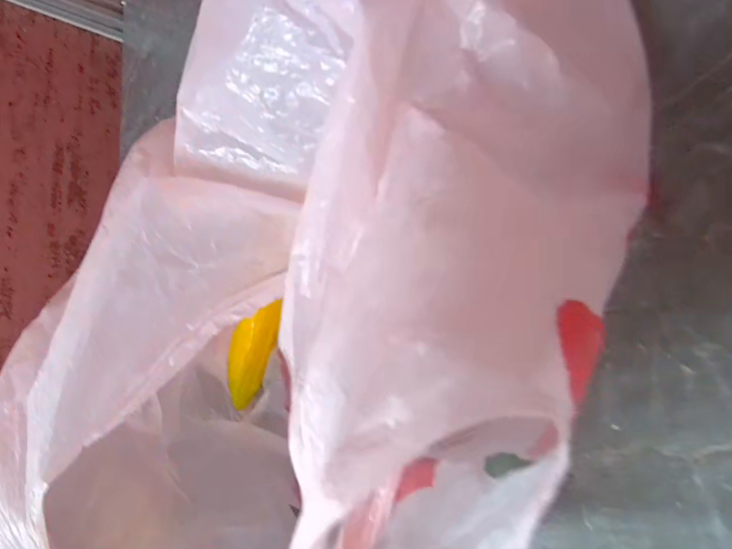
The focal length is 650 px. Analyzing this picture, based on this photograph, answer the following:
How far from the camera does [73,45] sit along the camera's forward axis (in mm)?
780

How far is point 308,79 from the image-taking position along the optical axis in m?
0.26

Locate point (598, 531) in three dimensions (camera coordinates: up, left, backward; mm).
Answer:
(-95, -89, -266)

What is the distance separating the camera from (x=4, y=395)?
0.27 m

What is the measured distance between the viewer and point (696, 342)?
256mm

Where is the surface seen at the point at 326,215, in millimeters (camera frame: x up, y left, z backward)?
(16, 14, -204)

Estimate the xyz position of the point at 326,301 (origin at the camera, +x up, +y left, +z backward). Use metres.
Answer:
(-0.008, 0.013, -0.194)

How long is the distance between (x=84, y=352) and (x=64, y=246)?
51.8cm

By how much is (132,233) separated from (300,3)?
10.8cm

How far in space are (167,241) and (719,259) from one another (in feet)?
0.68

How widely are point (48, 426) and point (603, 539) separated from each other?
0.741 feet

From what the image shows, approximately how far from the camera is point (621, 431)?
0.877 feet

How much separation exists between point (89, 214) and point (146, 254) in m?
0.53

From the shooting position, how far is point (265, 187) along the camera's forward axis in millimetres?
280

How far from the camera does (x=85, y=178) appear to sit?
75.5 centimetres

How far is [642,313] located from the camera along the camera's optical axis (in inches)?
10.70

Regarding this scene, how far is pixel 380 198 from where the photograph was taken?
8.05 inches
